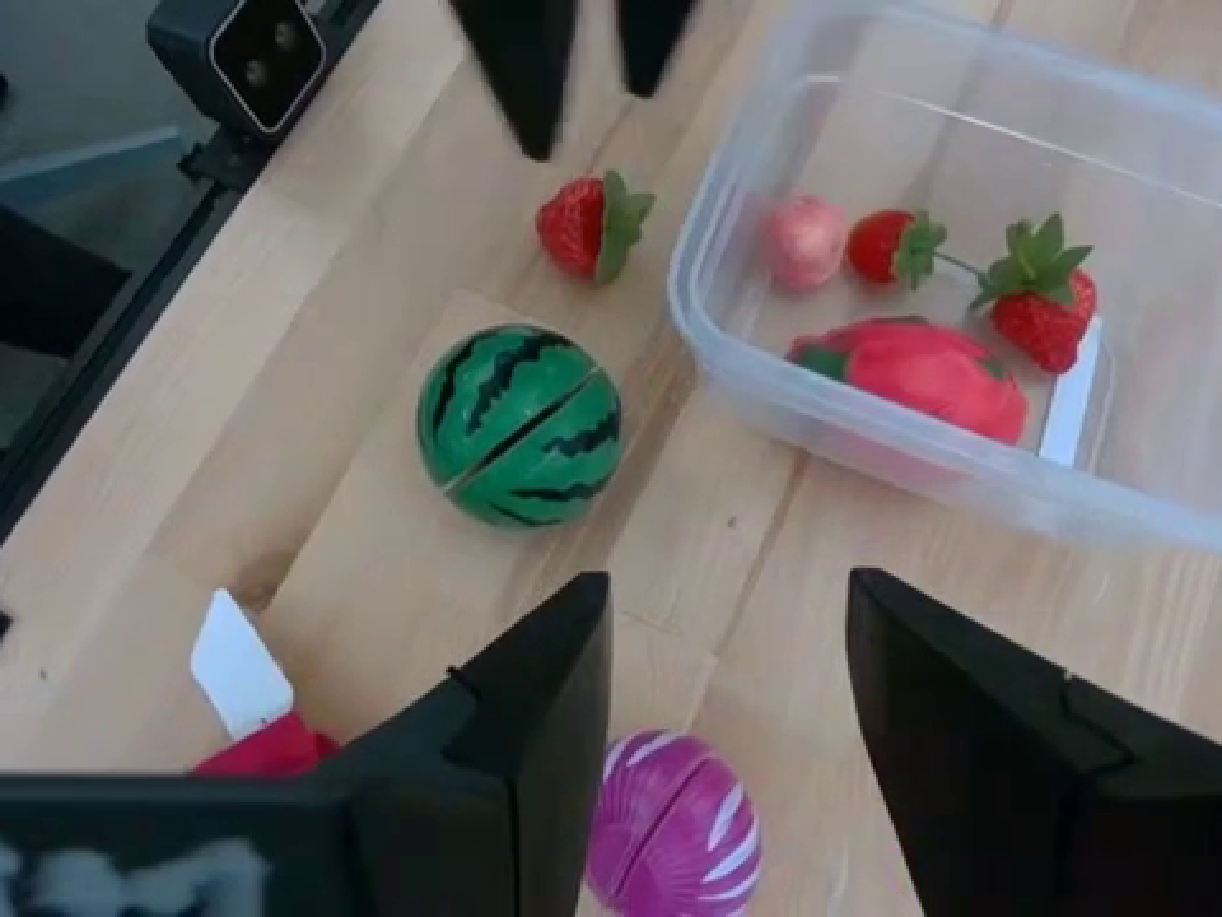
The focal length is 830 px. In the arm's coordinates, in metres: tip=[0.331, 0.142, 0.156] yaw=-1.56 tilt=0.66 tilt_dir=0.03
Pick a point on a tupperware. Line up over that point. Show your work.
Tupperware: at (1027, 284)
Spot straight below the gripper: (690, 673)
Gap right in the image ≈ 0.112 m
Gap up in the image ≈ 0.122 m
Image right, in the arm's axes = (cos(yaw), sin(yaw)) = (cos(-1.56), sin(-1.56)) = (0.011, -1.000)
Image up, in the arm's axes = (-sin(yaw), cos(yaw)) = (1.000, 0.011)
Move = gap right * image right + gap up * image up = 0.112 * (0.011, -1.000) + 0.122 * (1.000, 0.011) = (0.123, -0.111) m
New position = tip + move = (0.331, 0.142) + (0.123, -0.111) = (0.454, 0.031) m
Length of the move = sqrt(0.123^2 + (-0.111)^2) = 0.166 m
Already lined up (within 0.02 m)? 0.166 >= 0.02, so no
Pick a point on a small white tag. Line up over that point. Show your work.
Small white tag: at (240, 666)
Spot straight below the gripper: (690, 673)
Gap right in the image ≈ -0.136 m
Gap up in the image ≈ 0.000 m
Image right, in the arm's axes = (cos(yaw), sin(yaw)) = (cos(-1.56), sin(-1.56)) = (0.011, -1.000)
Image up, in the arm's axes = (-sin(yaw), cos(yaw)) = (1.000, 0.011)
Move = gap right * image right + gap up * image up = -0.136 * (0.011, -1.000) + 0.000 * (1.000, 0.011) = (-0.001, 0.136) m
New position = tip + move = (0.331, 0.142) + (-0.001, 0.136) = (0.330, 0.278) m
Length of the move = sqrt((-0.001)^2 + 0.136^2) = 0.136 m
Already lined up (within 0.02 m)? 0.136 >= 0.02, so no
